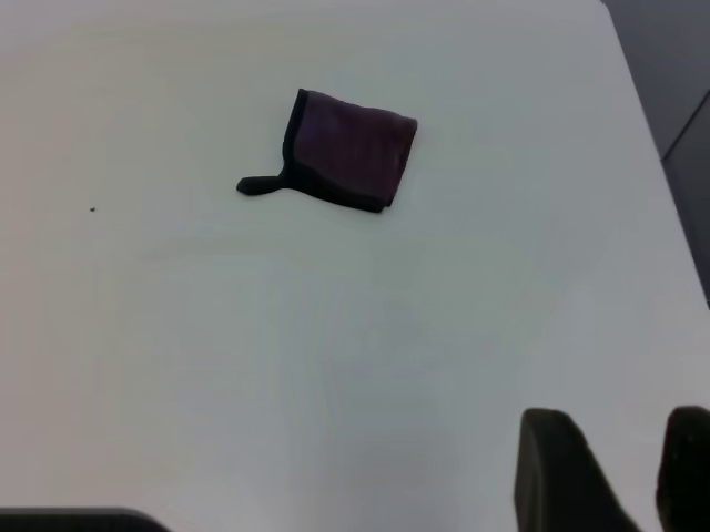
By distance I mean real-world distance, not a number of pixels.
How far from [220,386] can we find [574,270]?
12.29 inches

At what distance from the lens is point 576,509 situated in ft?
0.30

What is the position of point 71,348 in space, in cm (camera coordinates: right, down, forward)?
(-21.0, 5.8, 51.5)

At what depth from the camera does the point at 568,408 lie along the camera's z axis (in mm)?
519

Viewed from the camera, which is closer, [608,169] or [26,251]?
[26,251]

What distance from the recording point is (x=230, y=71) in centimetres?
67.4

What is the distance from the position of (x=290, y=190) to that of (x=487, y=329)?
213 mm

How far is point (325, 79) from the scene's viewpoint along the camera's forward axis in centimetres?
67.8

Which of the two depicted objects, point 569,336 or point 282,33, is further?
point 282,33

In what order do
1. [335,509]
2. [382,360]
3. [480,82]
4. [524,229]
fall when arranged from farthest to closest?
[480,82] → [524,229] → [382,360] → [335,509]

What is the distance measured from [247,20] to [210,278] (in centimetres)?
31.4

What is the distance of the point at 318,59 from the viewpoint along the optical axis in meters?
0.69

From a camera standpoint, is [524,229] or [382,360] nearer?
[382,360]

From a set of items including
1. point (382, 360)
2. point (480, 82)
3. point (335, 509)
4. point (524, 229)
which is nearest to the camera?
point (335, 509)

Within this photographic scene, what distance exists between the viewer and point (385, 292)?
0.56 m

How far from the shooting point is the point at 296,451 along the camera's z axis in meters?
0.49

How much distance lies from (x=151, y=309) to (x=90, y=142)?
18.5cm

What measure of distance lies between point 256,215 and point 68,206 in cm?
15.9

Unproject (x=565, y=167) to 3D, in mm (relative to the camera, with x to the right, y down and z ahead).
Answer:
(204, -98, 642)

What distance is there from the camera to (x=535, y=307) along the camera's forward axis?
56.2 cm

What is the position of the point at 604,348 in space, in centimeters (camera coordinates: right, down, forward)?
(20.5, 6.2, 54.7)

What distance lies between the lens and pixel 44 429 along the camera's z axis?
1.585ft

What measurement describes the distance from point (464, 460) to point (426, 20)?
0.47 meters
